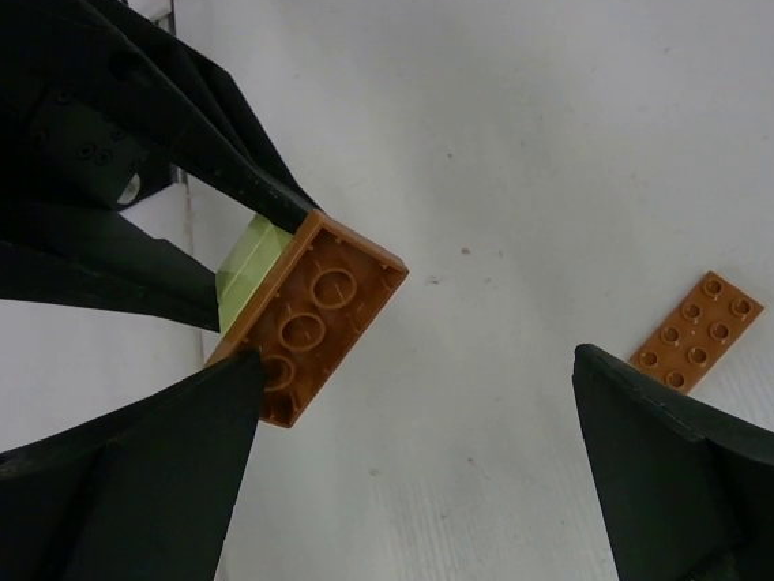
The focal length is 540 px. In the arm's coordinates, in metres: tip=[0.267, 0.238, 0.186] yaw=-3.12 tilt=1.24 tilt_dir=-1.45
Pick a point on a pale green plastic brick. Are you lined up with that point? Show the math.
Pale green plastic brick: at (262, 242)
Spot straight below the gripper: (520, 423)
Error right in the picture: about -0.047 m
Error up in the picture: about 0.038 m
Picture right, in the arm's axes = (cos(yaw), sin(yaw)) = (cos(-3.12), sin(-3.12)) = (-1.000, -0.022)
Picture up, in the arm's axes = (-sin(yaw), cos(yaw)) = (0.022, -1.000)
Move = error right * picture right + error up * picture up = -0.047 * (-1.000, -0.022) + 0.038 * (0.022, -1.000) = (0.048, -0.037) m
Goal = tip + move = (0.267, 0.238) + (0.048, -0.037) = (0.315, 0.201) m
Distance to move = sqrt(0.048^2 + (-0.037)^2) = 0.061 m
Lined up (within 0.02 m)? 0.061 >= 0.02, so no
